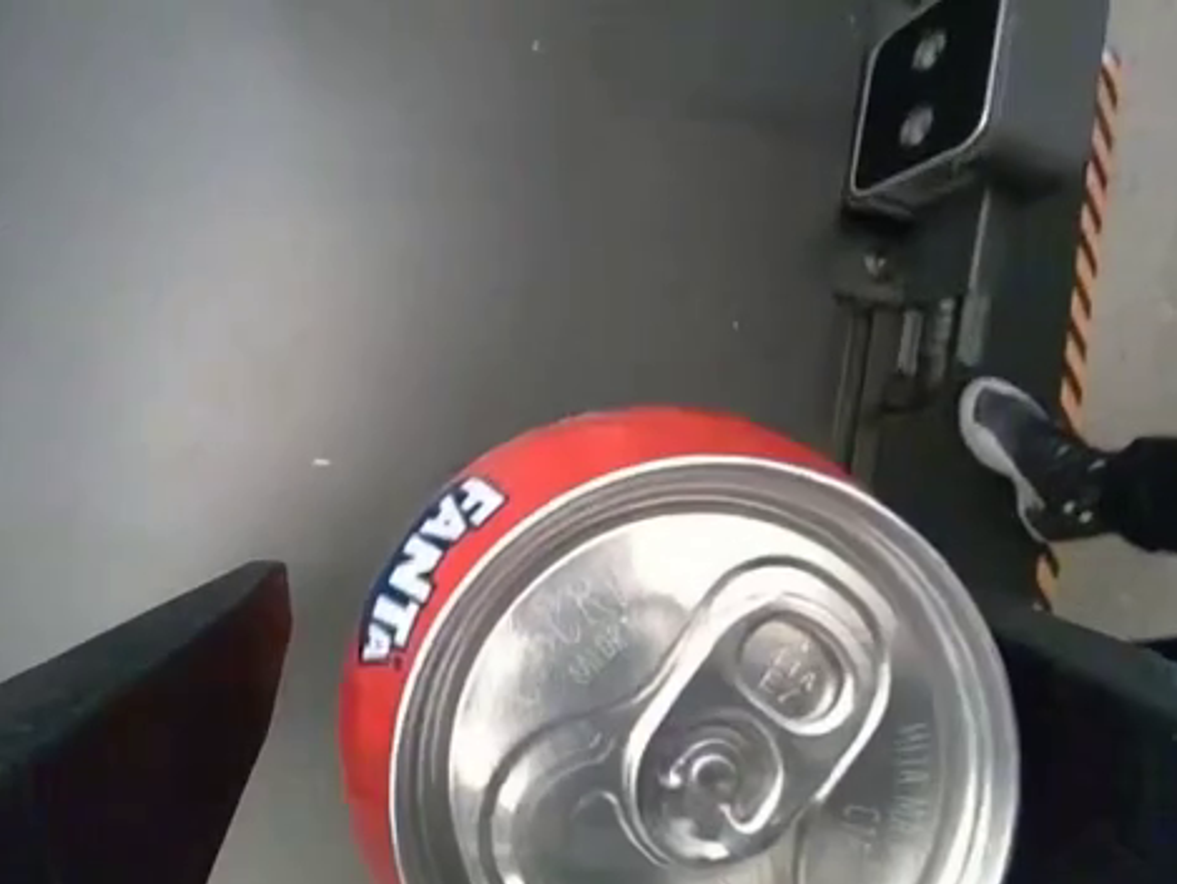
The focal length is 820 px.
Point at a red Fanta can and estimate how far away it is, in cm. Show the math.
Pixel: (683, 679)
Opposite edges: (350, 656), (997, 656)
Size in pixels = 997 - 350 = 647 px
Physical size ≈ 5.6 cm
Depth = focal length × physical size / size in pixels = 820 × 5.6 / 647 = 7.1 cm
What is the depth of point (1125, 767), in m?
0.067
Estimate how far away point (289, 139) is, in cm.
19.1
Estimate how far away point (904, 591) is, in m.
0.069
